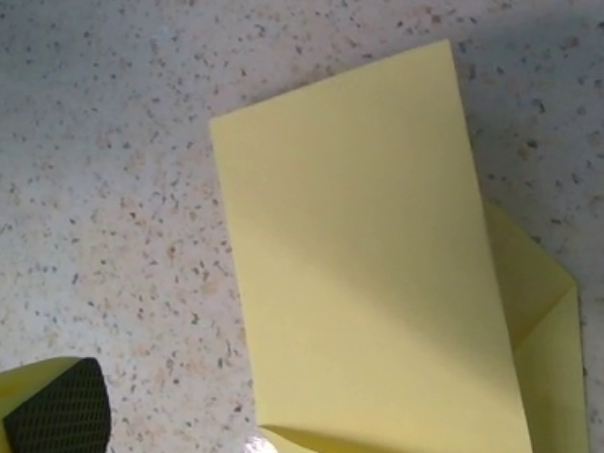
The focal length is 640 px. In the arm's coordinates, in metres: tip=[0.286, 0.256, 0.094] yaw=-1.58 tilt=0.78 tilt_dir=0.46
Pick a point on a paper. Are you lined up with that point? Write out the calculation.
Paper: at (392, 398)
Going straight down, the gripper lands at: (475, 357)
Gap right in the image ≈ -0.026 m
Gap up in the image ≈ -0.012 m
Image right, in the arm's axes = (cos(yaw), sin(yaw)) = (cos(-1.58), sin(-1.58)) = (-0.009, -1.000)
Image up, in the arm's axes = (-sin(yaw), cos(yaw)) = (1.000, -0.009)
Move = gap right * image right + gap up * image up = -0.026 * (-0.009, -1.000) + (-0.012) * (1.000, -0.009) = (-0.012, 0.026) m
Target = tip + move = (0.286, 0.256) + (-0.012, 0.026) = (0.274, 0.282) m
Length of the move = sqrt((-0.012)^2 + 0.026^2) = 0.029 m
Lined up (within 0.02 m)? 0.029 >= 0.02, so no
